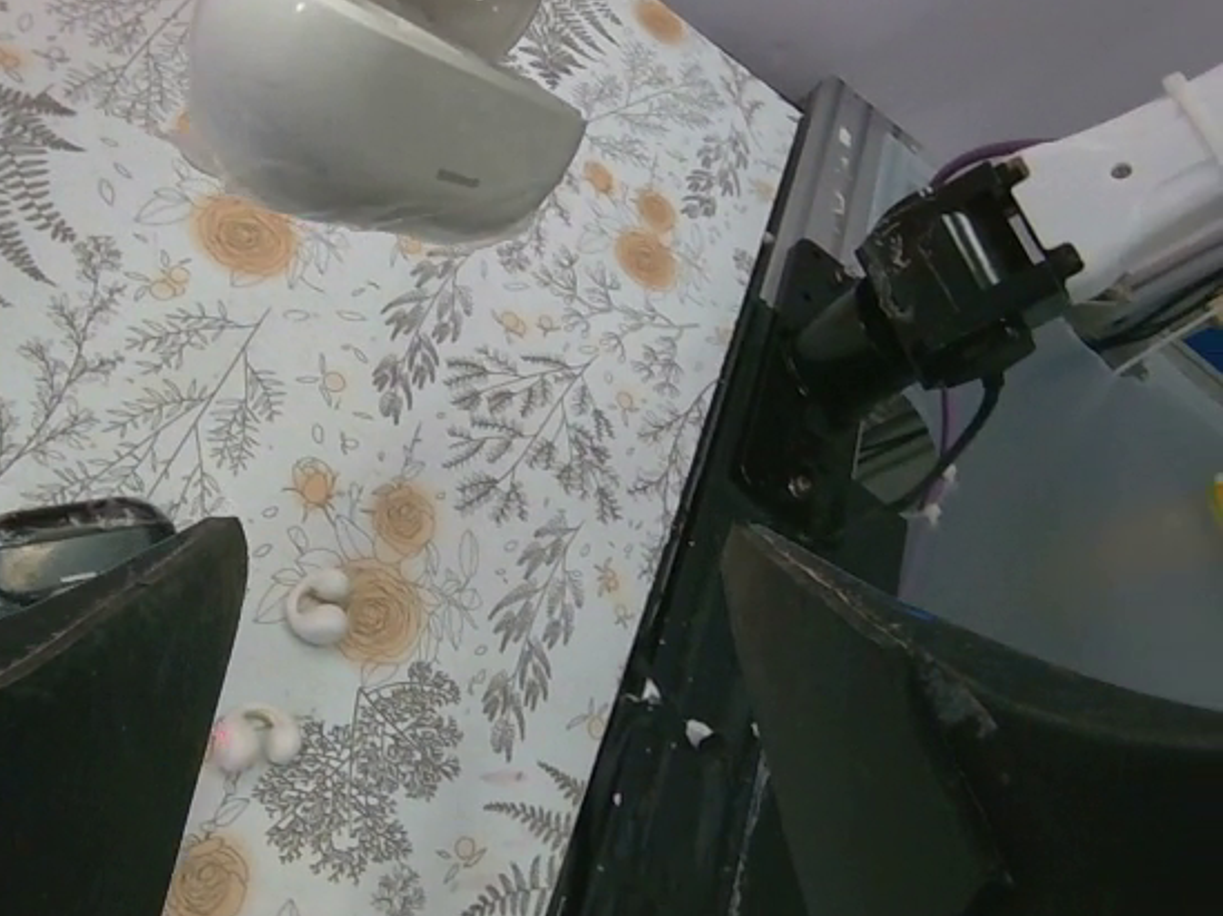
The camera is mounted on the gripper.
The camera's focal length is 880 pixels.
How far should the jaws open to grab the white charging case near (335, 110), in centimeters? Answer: 2.5 cm.
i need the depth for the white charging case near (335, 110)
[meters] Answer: 0.094 m.
